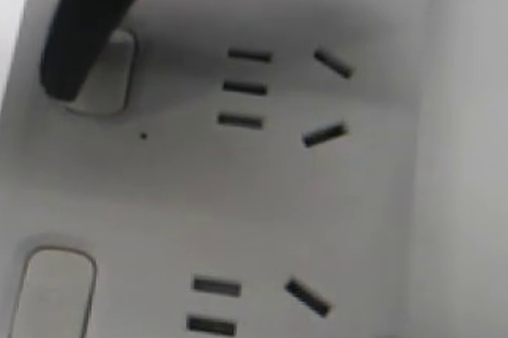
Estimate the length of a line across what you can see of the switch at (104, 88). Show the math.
Actual size: about 1.5 cm
Edge pixels: (85, 114), (136, 46)
Apparent size = sqrt((136 - 85)^2 + (114 - 46)^2) = 85 px
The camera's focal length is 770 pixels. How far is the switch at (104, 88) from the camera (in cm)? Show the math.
Depth = focal length * actual size / apparent size = 770 * 1.5 / 85 = 13.6 cm
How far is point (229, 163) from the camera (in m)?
0.13
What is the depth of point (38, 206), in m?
0.12
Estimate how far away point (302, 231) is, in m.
0.12
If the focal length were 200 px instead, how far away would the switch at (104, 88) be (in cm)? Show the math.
Depth = focal length * actual size / apparent size = 200 * 1.5 / 85 = 3.5 cm
